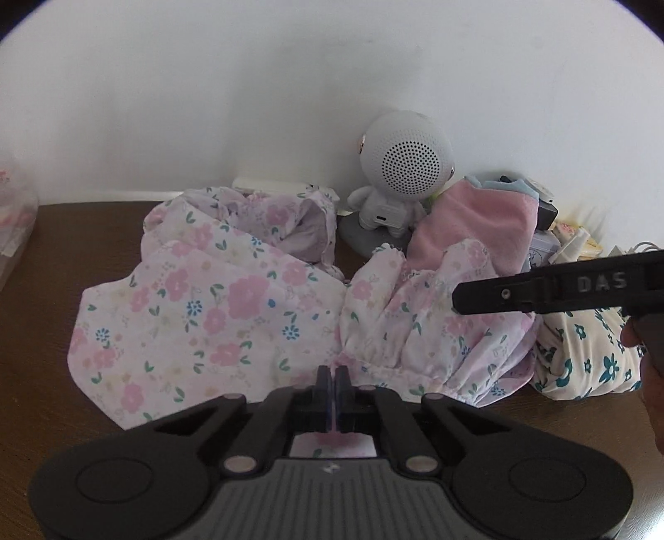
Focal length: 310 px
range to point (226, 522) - 1.5 in
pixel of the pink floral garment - (216, 316)
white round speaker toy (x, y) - (405, 166)
